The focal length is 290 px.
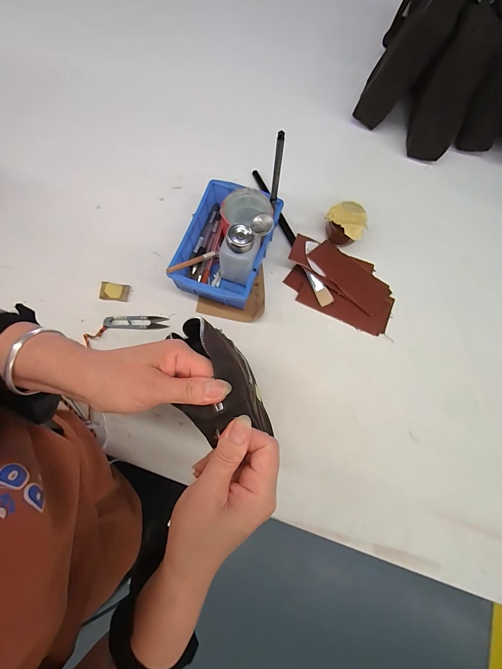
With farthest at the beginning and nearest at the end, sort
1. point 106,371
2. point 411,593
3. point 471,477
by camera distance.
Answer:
1. point 411,593
2. point 471,477
3. point 106,371

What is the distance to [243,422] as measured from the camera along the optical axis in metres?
0.220

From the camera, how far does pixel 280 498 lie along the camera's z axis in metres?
0.410

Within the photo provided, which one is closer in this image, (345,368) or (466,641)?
(345,368)

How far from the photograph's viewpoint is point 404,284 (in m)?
0.505

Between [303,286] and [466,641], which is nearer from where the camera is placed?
[303,286]

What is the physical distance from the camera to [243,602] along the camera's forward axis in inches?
58.58

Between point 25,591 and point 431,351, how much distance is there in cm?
53.1

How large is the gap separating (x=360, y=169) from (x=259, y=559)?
192.7 cm

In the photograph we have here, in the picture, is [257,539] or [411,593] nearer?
[411,593]

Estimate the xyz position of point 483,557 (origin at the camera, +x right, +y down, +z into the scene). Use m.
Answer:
(0.316, 0.302, 0.393)

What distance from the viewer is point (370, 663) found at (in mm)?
1114

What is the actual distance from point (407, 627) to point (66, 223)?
1.789 m

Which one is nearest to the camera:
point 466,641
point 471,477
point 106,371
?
point 106,371

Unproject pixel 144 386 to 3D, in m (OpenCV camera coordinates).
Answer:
(-0.081, 0.039, 0.218)

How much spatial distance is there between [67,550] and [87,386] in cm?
13.4

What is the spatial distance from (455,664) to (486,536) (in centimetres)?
113.3

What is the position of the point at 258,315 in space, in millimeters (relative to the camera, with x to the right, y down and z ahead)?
(12, -31, 485)

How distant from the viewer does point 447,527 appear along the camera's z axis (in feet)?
1.357

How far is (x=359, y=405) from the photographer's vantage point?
45.3 centimetres

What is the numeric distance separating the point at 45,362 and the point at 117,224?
405 millimetres

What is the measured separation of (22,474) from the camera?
0.698ft

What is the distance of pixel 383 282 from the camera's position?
515 millimetres
